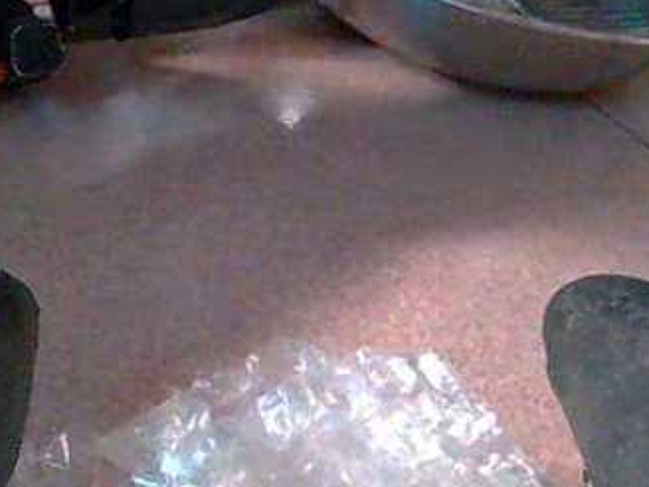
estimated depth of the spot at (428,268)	202 mm
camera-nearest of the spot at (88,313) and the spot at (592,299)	the spot at (592,299)
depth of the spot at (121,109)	226 mm
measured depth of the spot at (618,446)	84 mm
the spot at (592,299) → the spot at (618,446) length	17 mm
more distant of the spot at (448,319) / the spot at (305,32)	the spot at (305,32)
